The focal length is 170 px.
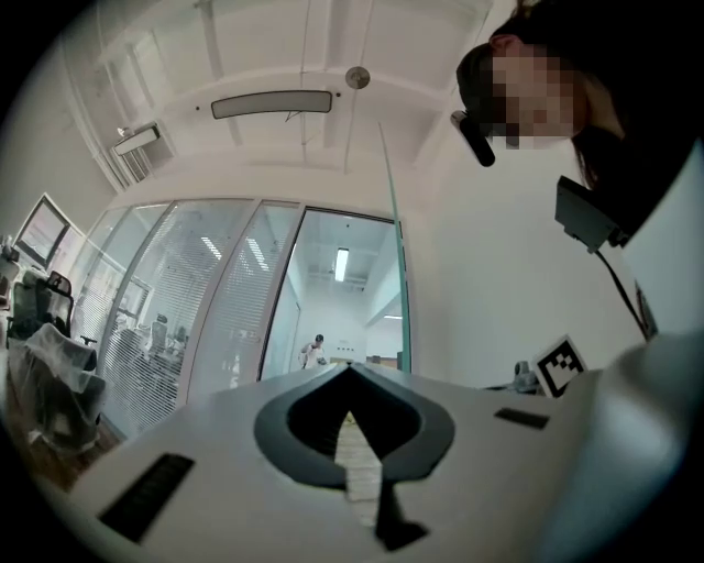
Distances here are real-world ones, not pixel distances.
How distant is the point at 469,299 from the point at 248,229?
169.3cm

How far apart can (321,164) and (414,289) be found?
1829 mm

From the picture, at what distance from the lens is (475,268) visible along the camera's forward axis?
0.860 m

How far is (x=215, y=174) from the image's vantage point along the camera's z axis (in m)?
1.537

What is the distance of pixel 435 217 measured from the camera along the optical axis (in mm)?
1414

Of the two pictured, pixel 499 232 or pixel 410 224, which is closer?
pixel 499 232

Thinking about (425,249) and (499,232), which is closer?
(499,232)

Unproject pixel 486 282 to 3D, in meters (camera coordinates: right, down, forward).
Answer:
(0.747, 0.008, 0.762)

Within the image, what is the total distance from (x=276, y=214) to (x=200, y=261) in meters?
0.736

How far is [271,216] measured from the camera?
1318mm

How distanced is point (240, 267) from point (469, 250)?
5.163 feet

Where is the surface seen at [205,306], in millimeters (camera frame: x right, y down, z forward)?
(-971, 172, 893)

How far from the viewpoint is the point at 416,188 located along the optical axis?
1835 millimetres

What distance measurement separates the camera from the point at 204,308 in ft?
2.905

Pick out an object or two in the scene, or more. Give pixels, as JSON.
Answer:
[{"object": "ceiling lamp", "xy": [273, 103]}]

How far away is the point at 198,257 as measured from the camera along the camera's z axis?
1037mm

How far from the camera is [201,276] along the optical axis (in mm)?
979

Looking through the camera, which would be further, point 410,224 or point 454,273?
point 410,224
